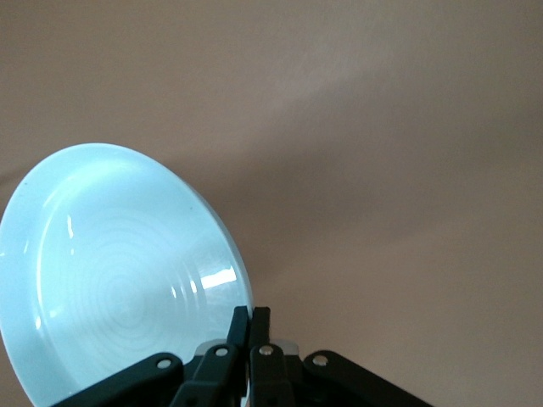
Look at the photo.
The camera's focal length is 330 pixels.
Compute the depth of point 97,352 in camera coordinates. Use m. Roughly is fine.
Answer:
approx. 0.21 m
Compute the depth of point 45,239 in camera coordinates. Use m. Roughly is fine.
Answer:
approx. 0.21 m
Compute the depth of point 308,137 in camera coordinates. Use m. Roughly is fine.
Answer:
approx. 0.37 m
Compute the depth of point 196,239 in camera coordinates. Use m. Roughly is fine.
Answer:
approx. 0.18 m
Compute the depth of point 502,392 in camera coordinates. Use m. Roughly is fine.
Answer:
approx. 0.45 m
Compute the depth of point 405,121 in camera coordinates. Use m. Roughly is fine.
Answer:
approx. 0.36 m
